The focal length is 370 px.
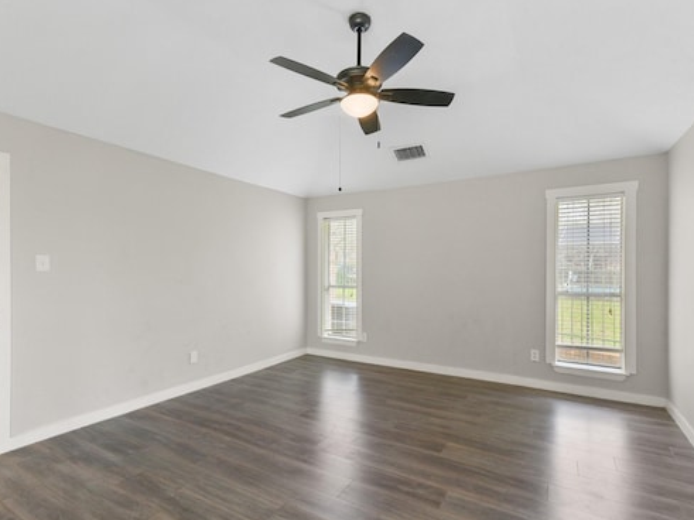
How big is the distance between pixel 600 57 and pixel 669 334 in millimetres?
2796

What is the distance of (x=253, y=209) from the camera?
16.6ft

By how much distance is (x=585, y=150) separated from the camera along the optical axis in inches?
149

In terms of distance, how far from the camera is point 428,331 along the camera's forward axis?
16.2 ft

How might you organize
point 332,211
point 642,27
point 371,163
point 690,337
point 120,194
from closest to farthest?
point 642,27
point 690,337
point 120,194
point 371,163
point 332,211

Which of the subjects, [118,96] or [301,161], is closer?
[118,96]

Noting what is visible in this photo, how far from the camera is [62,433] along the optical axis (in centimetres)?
309

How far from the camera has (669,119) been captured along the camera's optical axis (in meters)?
3.05

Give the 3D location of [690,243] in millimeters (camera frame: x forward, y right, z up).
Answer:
(3010, 2864, 131)

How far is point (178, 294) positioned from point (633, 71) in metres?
4.51

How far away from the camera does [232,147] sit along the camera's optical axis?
3994 mm

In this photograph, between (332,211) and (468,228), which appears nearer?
(468,228)

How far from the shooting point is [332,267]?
5.90 metres

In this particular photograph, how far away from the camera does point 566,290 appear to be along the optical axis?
4.14m

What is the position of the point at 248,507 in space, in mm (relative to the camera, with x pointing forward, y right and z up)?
(2100, -577, -1452)

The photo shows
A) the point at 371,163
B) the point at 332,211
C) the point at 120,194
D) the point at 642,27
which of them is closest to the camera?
the point at 642,27

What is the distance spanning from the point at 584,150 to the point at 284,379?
14.0 feet

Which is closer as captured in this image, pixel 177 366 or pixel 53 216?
pixel 53 216

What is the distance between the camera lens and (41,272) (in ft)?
9.97

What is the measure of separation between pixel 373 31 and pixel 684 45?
6.24ft

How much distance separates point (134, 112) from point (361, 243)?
324 centimetres

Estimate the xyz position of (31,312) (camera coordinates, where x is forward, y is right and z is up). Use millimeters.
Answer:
(2970, -2538, -432)

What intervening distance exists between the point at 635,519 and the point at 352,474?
1.64 m
